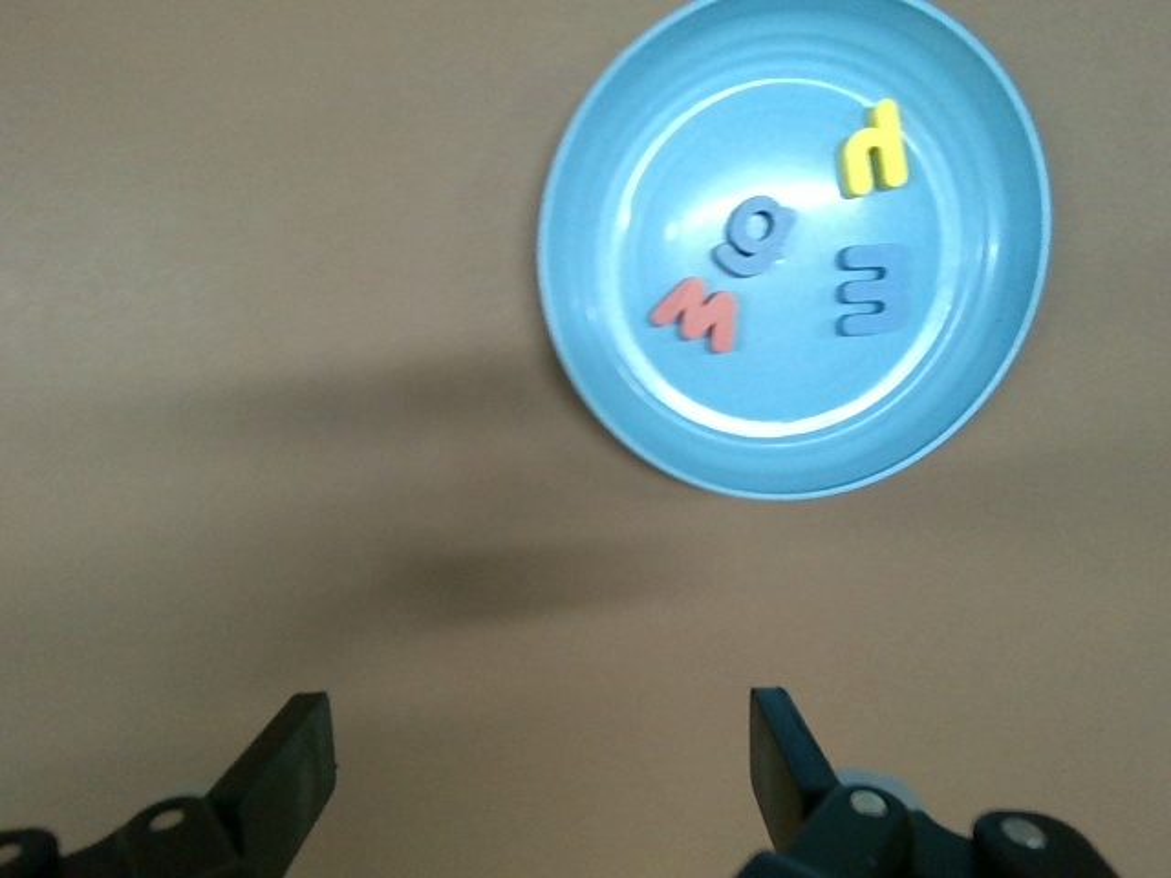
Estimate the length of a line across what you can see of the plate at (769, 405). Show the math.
Real size: about 19.8 cm
Opposite edges: (538, 249), (1049, 249)
Size in the image = 1049 - 538 = 511 px
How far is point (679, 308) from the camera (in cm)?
29.5
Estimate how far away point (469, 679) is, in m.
0.342
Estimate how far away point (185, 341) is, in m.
0.308
